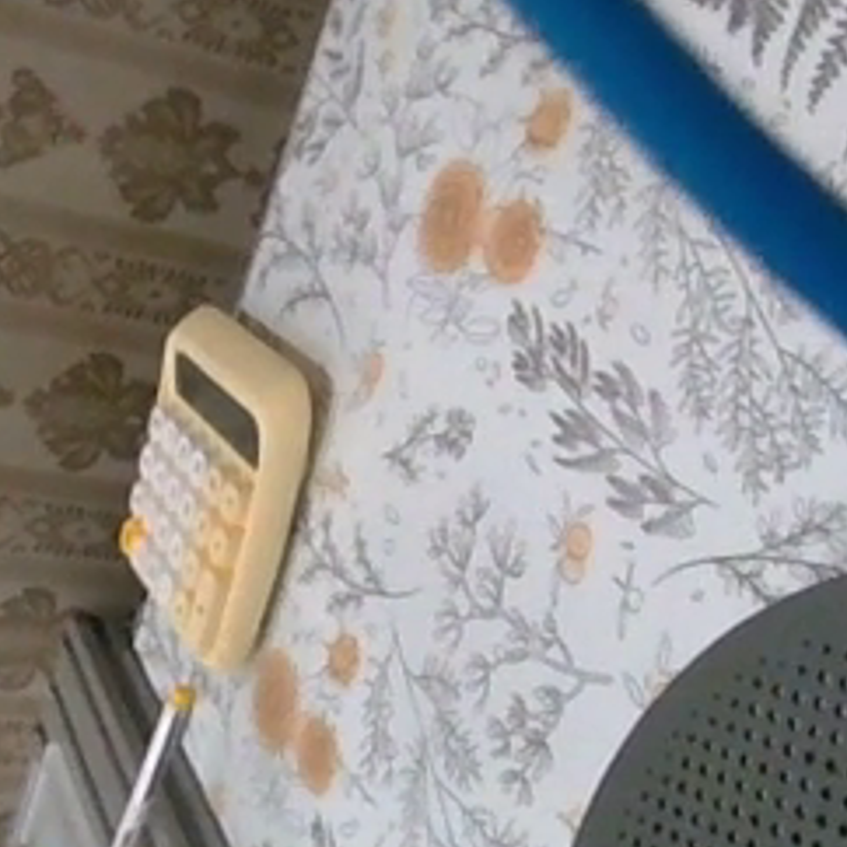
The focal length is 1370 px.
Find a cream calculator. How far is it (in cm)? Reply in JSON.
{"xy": [225, 442], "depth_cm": 56.2}
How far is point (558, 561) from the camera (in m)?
0.400
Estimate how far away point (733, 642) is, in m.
0.247
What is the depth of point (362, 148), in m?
0.539
